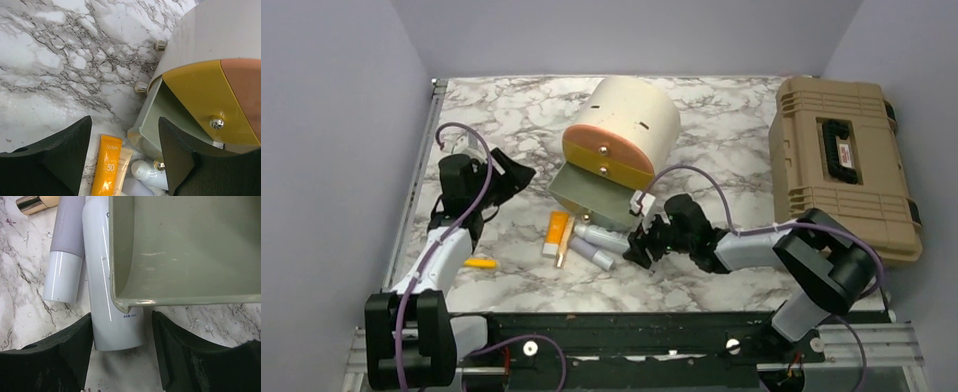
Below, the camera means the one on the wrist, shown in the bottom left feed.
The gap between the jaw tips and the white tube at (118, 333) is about 0.031 m.
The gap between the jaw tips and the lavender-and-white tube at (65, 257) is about 0.078 m.
